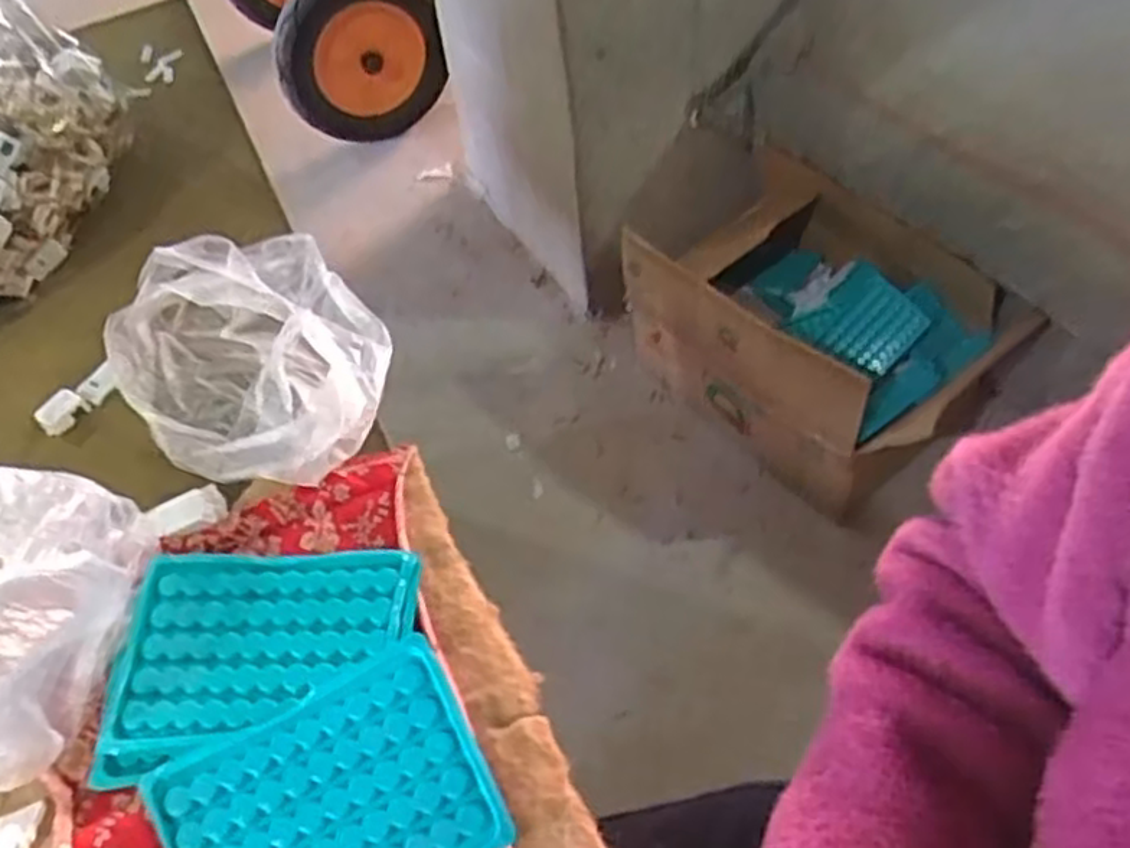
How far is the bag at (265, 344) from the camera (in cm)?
53.4
